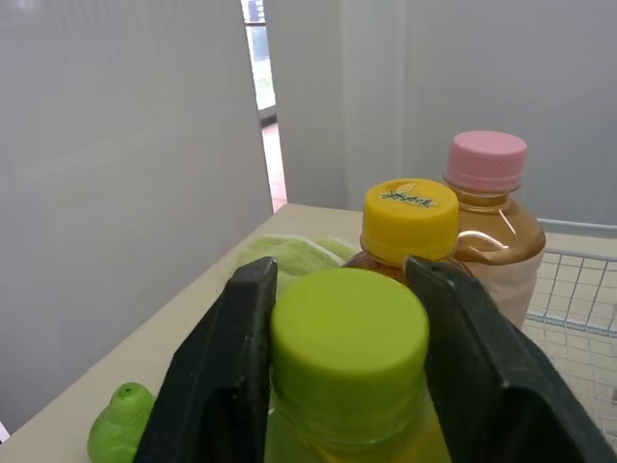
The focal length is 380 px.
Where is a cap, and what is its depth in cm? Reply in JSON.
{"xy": [487, 159], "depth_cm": 15.3}
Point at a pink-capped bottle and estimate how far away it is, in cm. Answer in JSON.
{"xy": [502, 240], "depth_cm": 16.7}
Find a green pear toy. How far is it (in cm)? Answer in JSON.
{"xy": [117, 431], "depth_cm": 33.5}
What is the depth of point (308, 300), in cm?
7.8
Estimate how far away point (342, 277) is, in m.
0.08
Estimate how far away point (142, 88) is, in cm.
61.8
